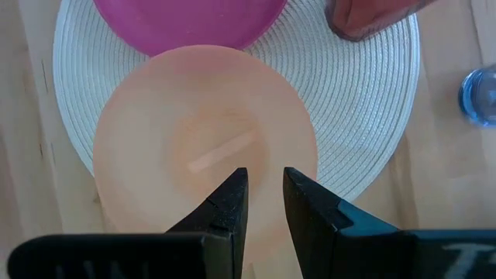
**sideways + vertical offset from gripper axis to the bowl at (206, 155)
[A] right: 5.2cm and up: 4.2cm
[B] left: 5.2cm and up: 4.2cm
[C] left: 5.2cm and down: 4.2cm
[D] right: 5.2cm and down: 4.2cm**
[C] left: 5.2cm and down: 4.2cm

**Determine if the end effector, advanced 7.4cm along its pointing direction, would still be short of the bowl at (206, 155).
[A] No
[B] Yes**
[B] Yes

